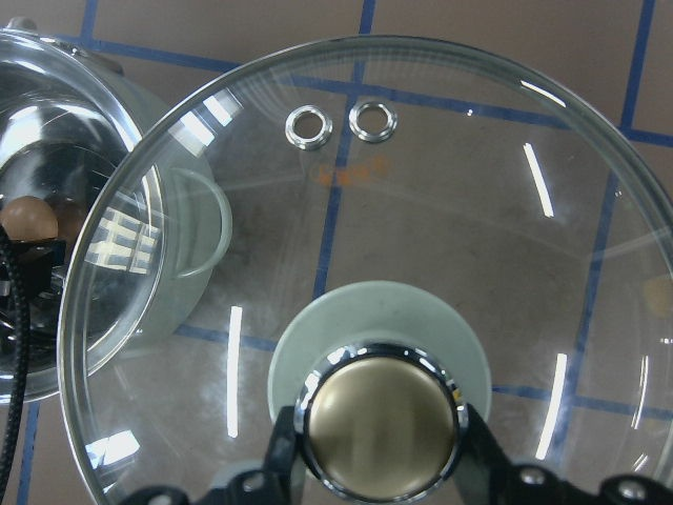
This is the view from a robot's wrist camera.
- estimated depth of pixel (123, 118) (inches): 11.8
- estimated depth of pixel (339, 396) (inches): 4.9
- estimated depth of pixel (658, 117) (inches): 16.4
